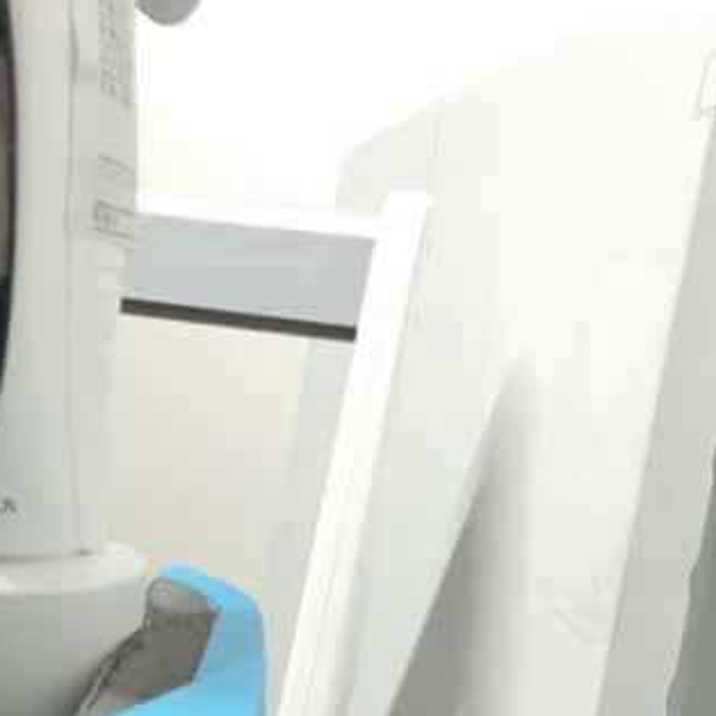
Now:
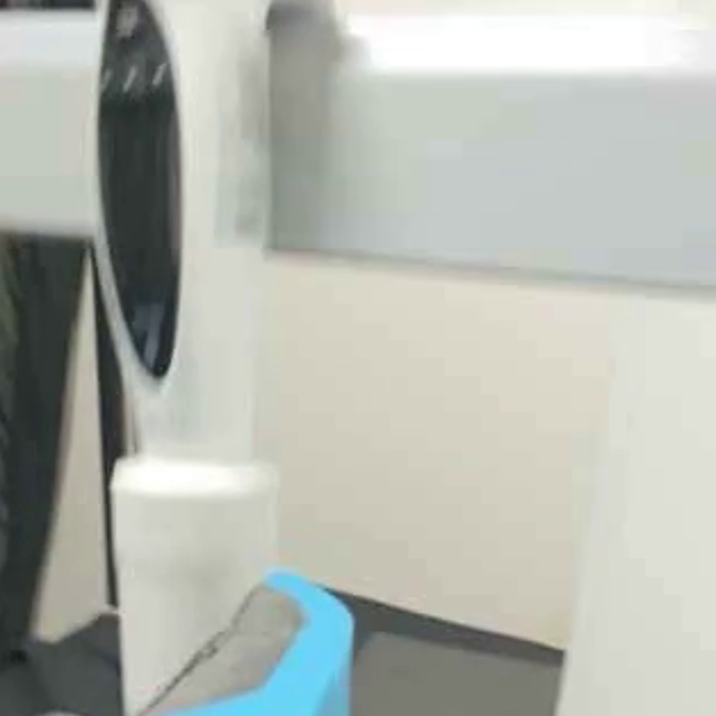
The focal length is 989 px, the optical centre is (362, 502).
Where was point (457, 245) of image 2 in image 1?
[182, 299]
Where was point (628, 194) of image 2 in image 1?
[267, 280]
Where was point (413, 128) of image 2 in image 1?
[162, 241]
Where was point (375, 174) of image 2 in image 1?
[139, 262]
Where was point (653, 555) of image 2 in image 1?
[308, 594]
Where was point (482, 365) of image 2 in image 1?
[198, 556]
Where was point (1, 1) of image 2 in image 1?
out of view
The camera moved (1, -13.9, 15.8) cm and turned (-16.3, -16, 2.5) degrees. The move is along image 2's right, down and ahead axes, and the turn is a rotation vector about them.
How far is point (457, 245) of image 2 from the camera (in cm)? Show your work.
Same point in image 1: (182, 299)
Lens distortion: small
With the camera's turn undone = (182, 299) rotated by (16.3, 16, -2.5) degrees = (442, -15)
Disparity in y = -15 - 245 = -260 px
Pixels from centre = -15 - 502 = -517 px
Depth = (focal length * move down - pixels from centre * move ahead) / disparity = (989 * (-13.9) - (-517) * 15.8) / (-260) = (-13747.1 - (-8168.6)) / (-260) = -5578.5 / (-260) = 21.5 cm
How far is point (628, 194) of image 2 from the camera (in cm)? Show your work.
Same point in image 1: (267, 280)
Lens distortion: small
With the camera's turn undone = (267, 280) rotated by (16.3, 16, -2.5) degrees = (535, -53)
Disparity in y = -53 - 194 = -247 px
Pixels from centre = -53 - 502 = -555 px
Depth = (focal length * move down - pixels from centre * move ahead) / disparity = (989 * (-13.9) - (-555) * 15.8) / (-247) = (-13747.1 - (-8769)) / (-247) = -4978.1 / (-247) = 20.2 cm
